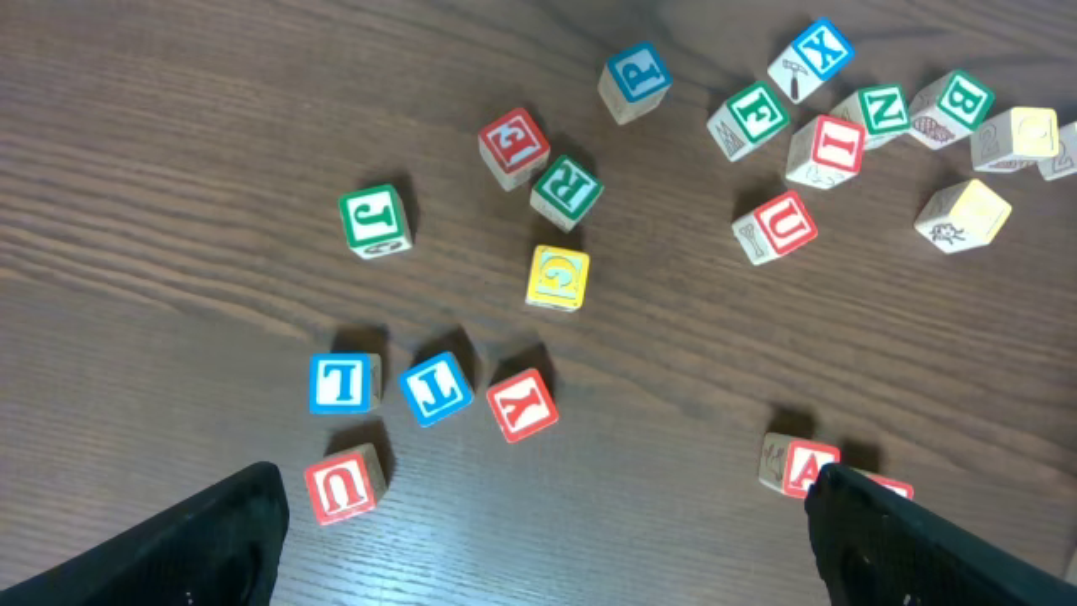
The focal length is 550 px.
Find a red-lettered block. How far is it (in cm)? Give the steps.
Location: (522, 403)
Edges: (509, 379), (535, 432)
Size in the image = √((535 - 509)² + (432 - 379)²) = 59 px
Physical size ≈ 3.1 cm
Distance from the camera = focal length × physical size / size in the image = 550 × 3.1 / 59 = 28.9 cm
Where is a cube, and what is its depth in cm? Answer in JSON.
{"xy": [963, 217], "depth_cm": 31.6}
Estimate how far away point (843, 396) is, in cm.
33.2
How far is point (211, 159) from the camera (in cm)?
31.6
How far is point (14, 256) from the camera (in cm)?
30.2
